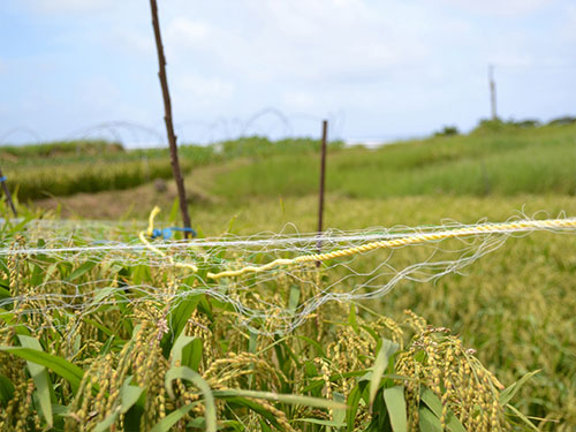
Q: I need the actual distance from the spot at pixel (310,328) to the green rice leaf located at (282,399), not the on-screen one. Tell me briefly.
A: That's roughly 0.47 m.
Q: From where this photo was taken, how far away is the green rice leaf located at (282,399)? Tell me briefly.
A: 1.00 m, roughly.
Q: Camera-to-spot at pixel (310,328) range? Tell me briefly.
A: It's about 1.46 m away.
